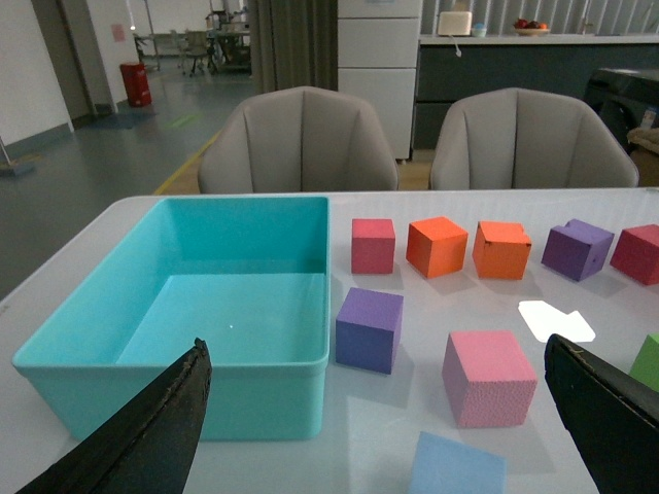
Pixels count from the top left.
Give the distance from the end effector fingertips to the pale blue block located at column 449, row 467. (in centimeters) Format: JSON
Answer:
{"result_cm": 22.0}
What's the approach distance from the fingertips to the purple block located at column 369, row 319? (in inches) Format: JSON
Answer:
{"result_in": 9.4}
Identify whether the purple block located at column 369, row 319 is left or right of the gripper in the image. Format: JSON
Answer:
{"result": "right"}
